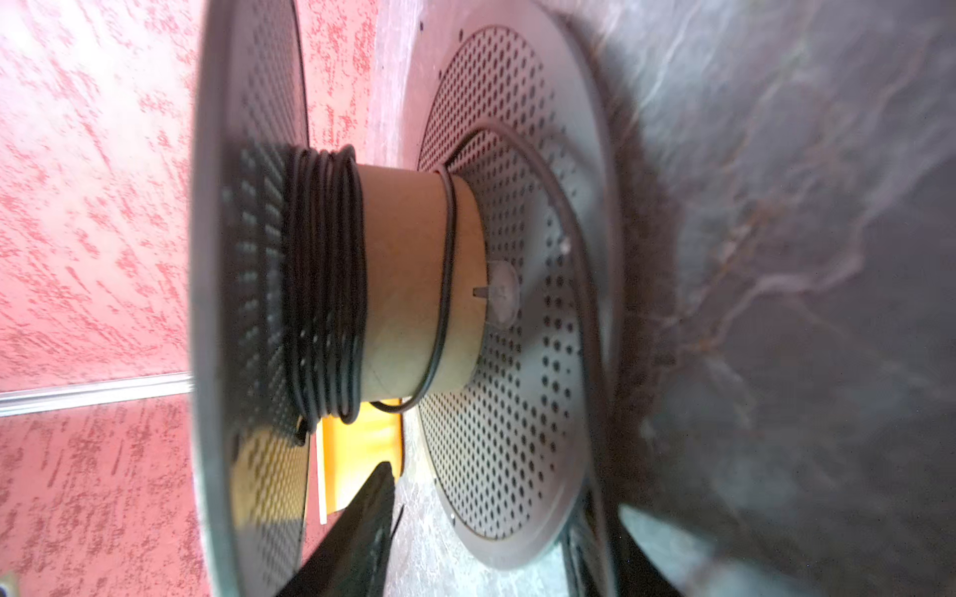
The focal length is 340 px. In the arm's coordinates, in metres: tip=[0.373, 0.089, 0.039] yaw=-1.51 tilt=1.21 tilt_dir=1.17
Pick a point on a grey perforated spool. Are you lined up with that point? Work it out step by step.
Grey perforated spool: at (506, 432)
Where the gripper would land, going straight down: (523, 467)
Offset right in the picture ≈ -0.011 m
Offset up in the picture ≈ 0.006 m
Picture right, in the arm's axes = (cos(yaw), sin(yaw)) = (cos(-1.51), sin(-1.51)) = (0.061, -0.998)
Picture up, in the arm's axes = (-sin(yaw), cos(yaw)) = (0.998, 0.061)
Move = offset right × picture right + offset up × picture up = -0.011 × (0.061, -0.998) + 0.006 × (0.998, 0.061) = (0.005, 0.011) m
Goal = tip + move = (0.373, 0.089) + (0.005, 0.011) = (0.378, 0.100) m
Distance to move = √(0.005² + 0.011²) = 0.012 m
Lined up (within 0.02 m)? 0.012 < 0.02, so yes
